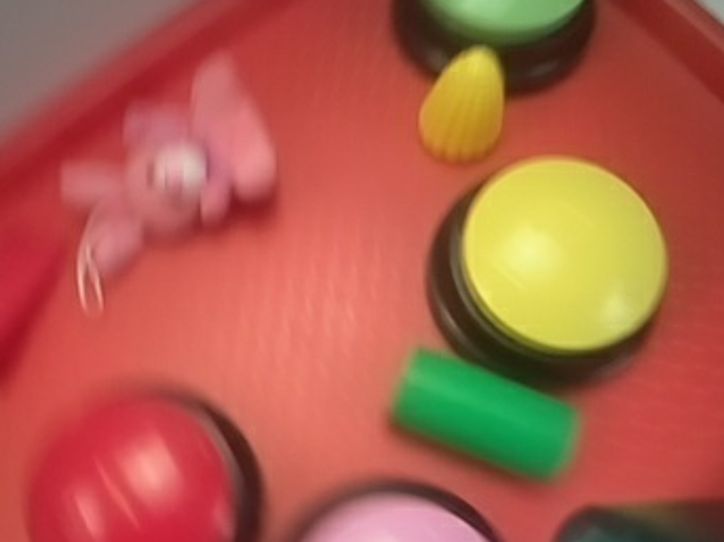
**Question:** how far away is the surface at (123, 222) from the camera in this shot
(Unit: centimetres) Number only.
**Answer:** 28

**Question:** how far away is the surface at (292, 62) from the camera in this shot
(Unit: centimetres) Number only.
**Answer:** 32

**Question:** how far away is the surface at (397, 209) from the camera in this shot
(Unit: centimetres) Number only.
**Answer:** 30

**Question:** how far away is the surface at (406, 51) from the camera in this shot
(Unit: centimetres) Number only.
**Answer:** 32

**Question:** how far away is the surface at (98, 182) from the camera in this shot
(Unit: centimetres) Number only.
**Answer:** 29

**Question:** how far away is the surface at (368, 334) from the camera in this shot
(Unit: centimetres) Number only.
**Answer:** 28

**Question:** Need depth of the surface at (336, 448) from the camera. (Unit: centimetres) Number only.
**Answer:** 26

